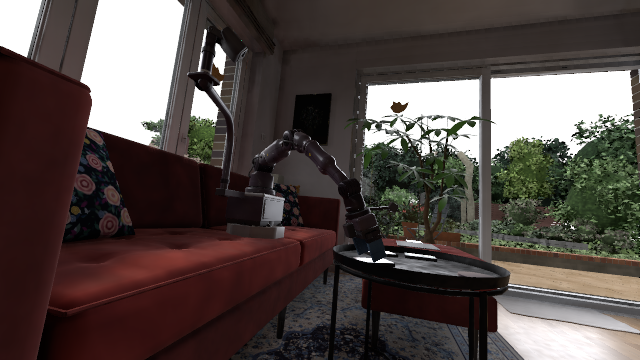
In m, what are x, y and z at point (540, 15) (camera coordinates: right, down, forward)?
(1.989, -1.484, 2.231)

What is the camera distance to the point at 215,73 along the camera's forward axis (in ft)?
7.049

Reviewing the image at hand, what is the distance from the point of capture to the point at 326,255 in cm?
169.4

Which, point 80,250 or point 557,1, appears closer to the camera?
point 80,250

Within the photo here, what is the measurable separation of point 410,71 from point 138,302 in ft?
9.673

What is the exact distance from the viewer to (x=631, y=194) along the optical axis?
6438 millimetres

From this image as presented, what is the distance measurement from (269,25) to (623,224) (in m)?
9.705

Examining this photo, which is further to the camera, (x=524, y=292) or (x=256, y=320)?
(x=524, y=292)

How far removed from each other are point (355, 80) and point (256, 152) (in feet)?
4.402

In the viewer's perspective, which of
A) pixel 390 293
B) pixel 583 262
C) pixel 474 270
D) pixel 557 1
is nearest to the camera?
pixel 474 270

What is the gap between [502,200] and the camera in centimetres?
1555.0

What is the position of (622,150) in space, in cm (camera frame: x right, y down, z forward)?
(1018.9, -99.4, 833.1)

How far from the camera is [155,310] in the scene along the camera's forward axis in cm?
39.2

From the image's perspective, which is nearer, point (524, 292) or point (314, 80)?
point (524, 292)

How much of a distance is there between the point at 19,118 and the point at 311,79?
2864mm

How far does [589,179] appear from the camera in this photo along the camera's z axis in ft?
22.591

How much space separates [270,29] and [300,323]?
2.659 m

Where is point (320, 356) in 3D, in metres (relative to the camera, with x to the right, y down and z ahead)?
(0.002, 0.700, 0.981)

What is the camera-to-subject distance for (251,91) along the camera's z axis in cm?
257.5

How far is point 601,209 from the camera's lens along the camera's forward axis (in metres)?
6.662

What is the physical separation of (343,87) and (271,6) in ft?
3.412

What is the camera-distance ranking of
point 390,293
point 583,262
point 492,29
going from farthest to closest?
point 583,262, point 492,29, point 390,293

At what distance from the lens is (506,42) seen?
2.358 meters
